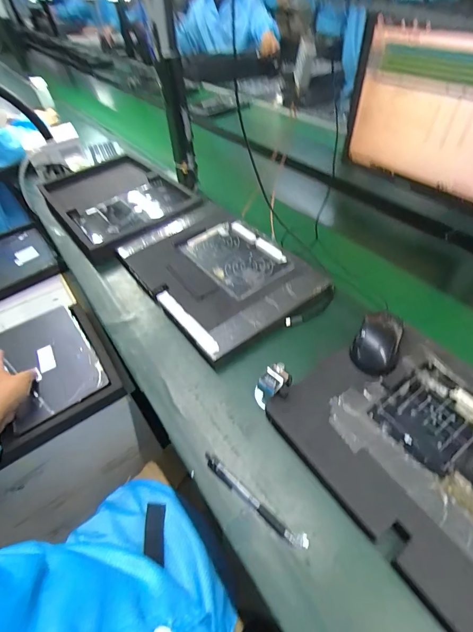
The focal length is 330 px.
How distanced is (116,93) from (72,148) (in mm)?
754

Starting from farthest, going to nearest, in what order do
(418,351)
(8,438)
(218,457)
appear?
(8,438) > (418,351) > (218,457)

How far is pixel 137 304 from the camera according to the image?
610 mm

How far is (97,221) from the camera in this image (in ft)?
2.522

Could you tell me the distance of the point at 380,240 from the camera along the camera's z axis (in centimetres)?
81.0

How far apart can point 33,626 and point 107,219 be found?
0.700m

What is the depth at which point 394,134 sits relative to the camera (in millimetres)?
708

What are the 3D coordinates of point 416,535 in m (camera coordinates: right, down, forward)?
(0.183, 0.222, 0.333)

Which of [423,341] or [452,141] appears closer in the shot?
[423,341]

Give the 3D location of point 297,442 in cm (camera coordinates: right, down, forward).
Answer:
(7.7, 15.8, 41.0)

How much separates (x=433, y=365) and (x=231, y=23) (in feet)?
6.053

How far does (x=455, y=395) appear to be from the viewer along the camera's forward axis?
423 mm

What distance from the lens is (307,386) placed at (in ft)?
1.450

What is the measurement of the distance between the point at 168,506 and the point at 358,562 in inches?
13.15

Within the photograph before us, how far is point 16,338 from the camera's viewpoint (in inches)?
26.31

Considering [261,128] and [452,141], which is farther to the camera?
[261,128]

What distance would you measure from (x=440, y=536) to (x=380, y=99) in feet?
2.532

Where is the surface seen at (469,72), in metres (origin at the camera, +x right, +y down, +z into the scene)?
(0.429, -0.448, 0.604)

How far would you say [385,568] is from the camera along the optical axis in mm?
332

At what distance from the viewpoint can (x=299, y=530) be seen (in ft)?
1.190

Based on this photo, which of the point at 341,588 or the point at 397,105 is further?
the point at 397,105

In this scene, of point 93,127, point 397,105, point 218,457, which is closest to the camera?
point 218,457

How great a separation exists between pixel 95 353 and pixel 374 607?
57.0cm
